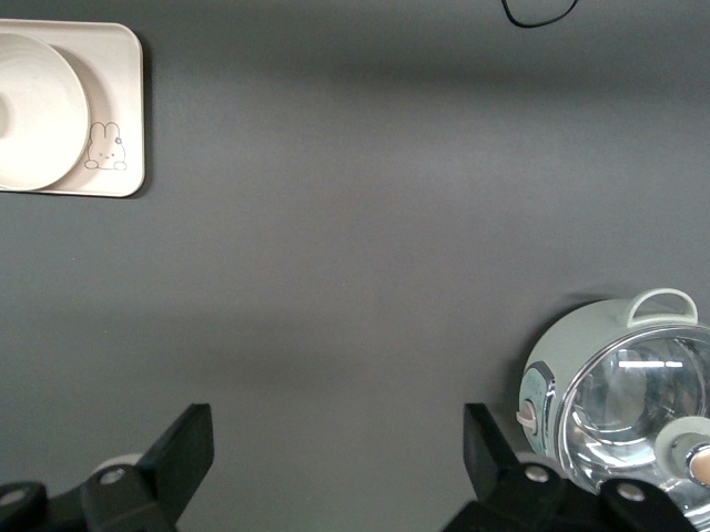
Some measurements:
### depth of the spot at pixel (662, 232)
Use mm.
549 millimetres

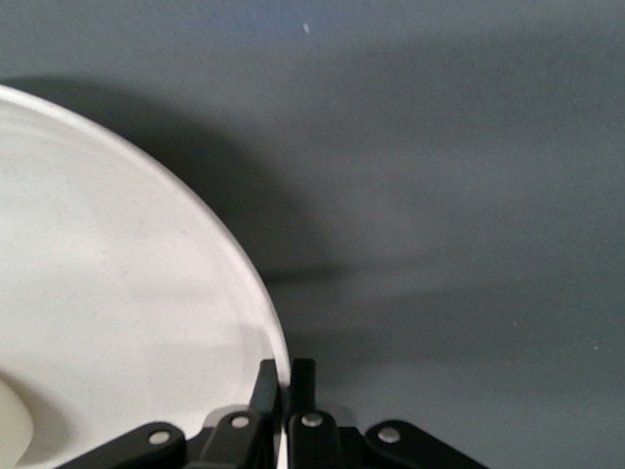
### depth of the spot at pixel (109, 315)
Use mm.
178 millimetres

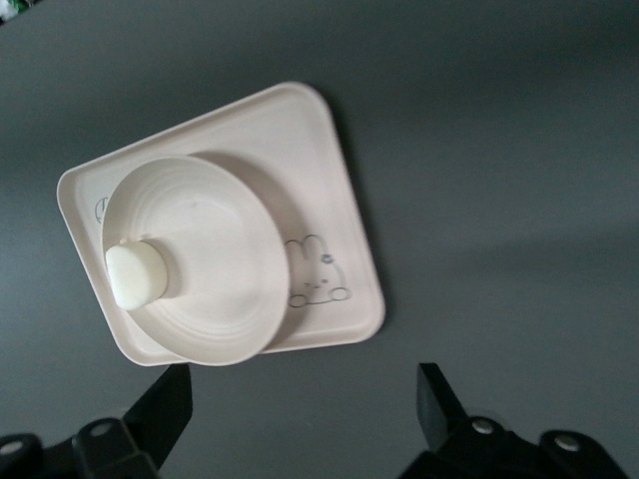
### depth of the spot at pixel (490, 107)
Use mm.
264 millimetres

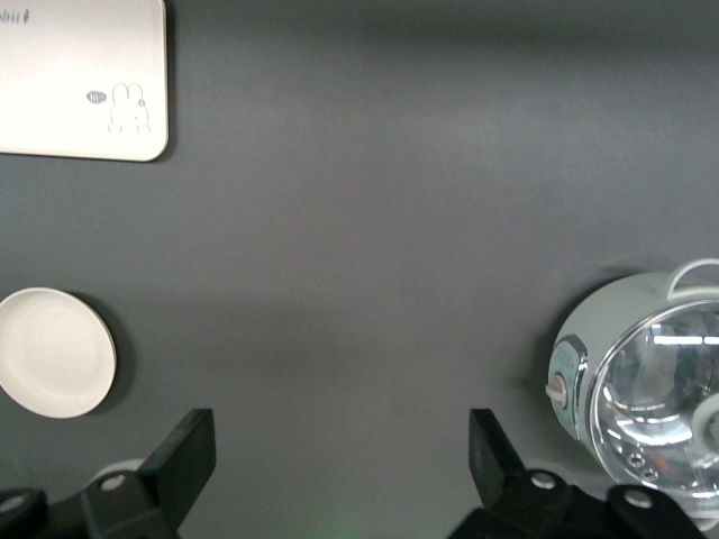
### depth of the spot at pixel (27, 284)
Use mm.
638 millimetres

